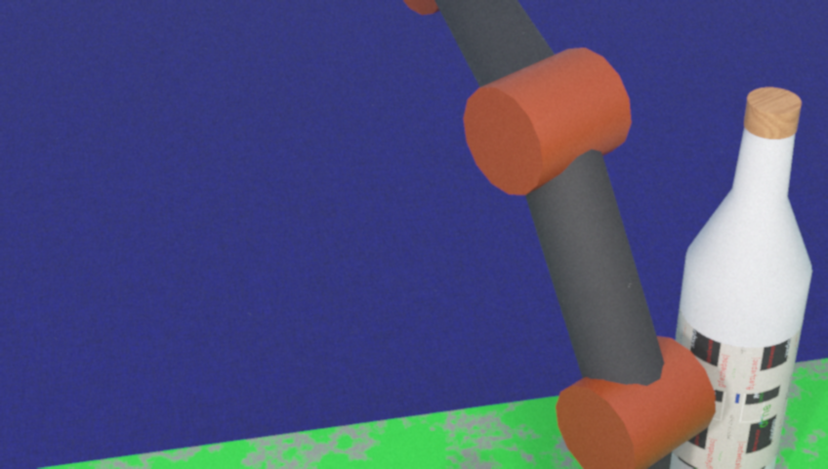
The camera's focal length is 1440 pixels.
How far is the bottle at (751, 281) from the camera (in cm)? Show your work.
Actual size ~ 7.3 cm
Opposite edges: (684, 273), (807, 289)
Apparent size = sqrt((807 - 684)**2 + (289 - 273)**2) = 124 px
Depth = focal length * actual size / apparent size = 1440 * 7.3 / 124 = 84.8 cm
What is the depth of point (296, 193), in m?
2.524
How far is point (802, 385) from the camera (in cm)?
107.3
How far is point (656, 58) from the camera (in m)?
2.918
